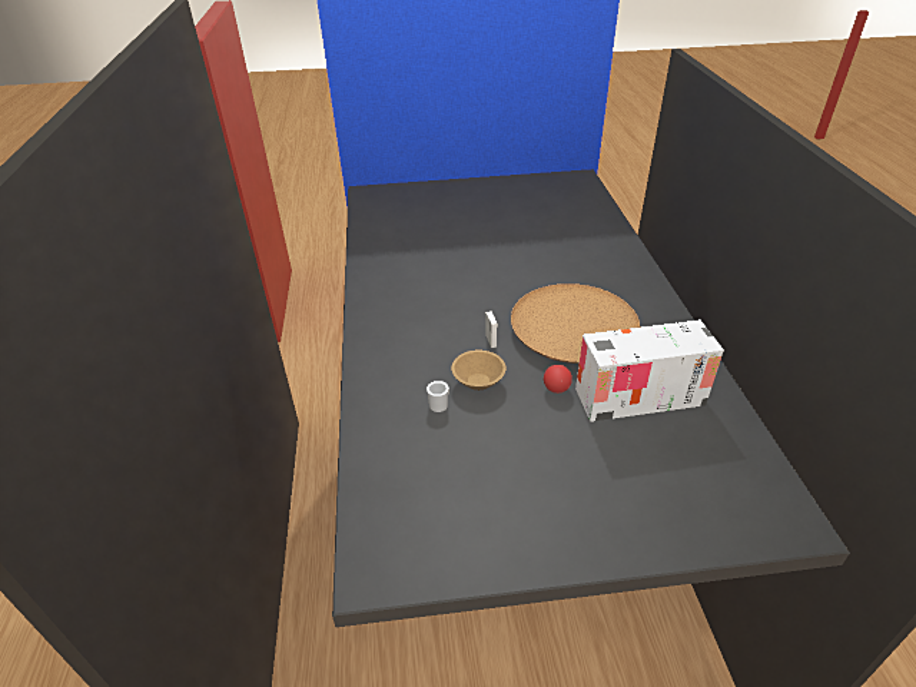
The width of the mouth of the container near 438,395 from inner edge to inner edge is 0.025 m.
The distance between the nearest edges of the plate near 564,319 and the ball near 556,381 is 0.023 m.
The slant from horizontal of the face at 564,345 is 0 deg.
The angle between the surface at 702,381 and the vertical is 0 deg.
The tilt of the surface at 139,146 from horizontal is 90 deg.
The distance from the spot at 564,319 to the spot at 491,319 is 0.151 m.
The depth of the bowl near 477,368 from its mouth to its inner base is 0.027 m.
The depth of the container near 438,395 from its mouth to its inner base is 0.032 m.
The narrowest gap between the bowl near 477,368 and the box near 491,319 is 0.043 m.
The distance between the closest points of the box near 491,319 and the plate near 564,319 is 0.032 m.
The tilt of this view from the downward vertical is 50 deg.
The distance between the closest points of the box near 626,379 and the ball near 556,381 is 0.007 m.
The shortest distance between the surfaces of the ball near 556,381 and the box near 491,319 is 0.112 m.
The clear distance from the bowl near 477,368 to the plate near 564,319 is 0.059 m.
